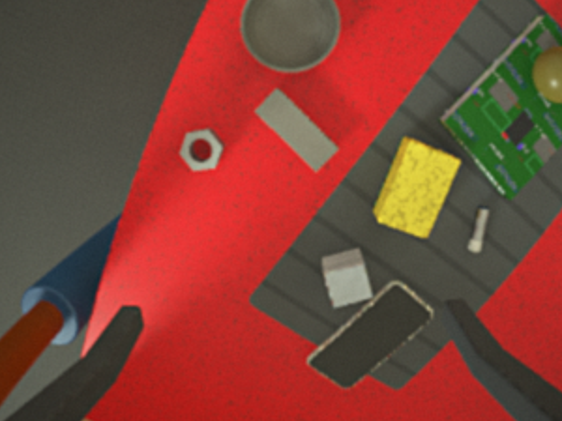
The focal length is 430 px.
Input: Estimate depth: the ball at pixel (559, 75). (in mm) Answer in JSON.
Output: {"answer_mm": 325}
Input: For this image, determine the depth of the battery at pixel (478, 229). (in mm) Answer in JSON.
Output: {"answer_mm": 436}
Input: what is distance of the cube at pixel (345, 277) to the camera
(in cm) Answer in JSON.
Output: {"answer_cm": 42.8}
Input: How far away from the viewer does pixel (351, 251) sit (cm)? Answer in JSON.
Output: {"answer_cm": 45.8}
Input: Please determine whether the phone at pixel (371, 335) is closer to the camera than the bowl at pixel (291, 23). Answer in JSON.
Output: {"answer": false}
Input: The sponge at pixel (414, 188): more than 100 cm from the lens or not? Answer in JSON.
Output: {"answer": false}
